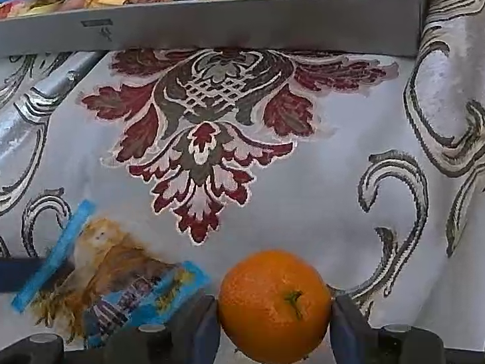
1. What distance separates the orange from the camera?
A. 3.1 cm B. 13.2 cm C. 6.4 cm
B
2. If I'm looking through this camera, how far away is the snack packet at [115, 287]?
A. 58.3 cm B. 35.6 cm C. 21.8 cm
C
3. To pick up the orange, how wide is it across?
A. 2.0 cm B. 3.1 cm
B
